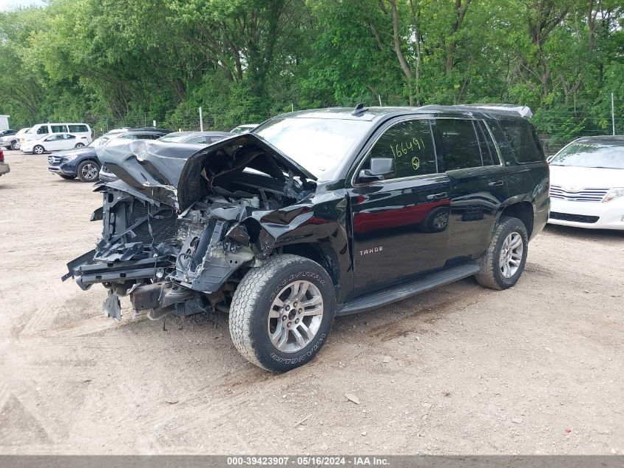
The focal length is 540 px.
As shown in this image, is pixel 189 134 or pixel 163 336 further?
pixel 189 134

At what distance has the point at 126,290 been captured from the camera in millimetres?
4397

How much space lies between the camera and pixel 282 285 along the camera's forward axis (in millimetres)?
3898

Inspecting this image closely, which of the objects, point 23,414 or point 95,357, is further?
point 95,357

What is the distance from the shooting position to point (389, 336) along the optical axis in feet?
15.8

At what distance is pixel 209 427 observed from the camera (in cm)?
342

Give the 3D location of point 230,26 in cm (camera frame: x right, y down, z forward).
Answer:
(-385, -976, 2542)

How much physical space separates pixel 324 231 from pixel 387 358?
1184 millimetres

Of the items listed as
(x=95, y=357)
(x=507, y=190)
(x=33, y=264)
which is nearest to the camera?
(x=95, y=357)

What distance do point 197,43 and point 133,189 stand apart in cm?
2396

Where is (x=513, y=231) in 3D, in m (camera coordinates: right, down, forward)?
(2.26, -0.02, 6.06)

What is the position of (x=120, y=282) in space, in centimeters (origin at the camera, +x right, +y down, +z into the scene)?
(-153, 38, 430)

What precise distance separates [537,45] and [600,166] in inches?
333

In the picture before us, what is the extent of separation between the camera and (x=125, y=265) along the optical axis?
13.7ft

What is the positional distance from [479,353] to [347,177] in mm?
1841

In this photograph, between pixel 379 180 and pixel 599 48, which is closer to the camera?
pixel 379 180

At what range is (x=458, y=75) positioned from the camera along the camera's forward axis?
715 inches

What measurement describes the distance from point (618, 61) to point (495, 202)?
13.0 meters

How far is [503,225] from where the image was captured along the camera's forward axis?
5.95 m

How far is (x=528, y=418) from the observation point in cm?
356

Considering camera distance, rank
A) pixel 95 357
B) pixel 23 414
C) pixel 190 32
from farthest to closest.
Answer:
pixel 190 32, pixel 95 357, pixel 23 414

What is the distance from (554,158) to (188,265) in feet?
28.8

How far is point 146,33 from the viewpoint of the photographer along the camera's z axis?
1021 inches
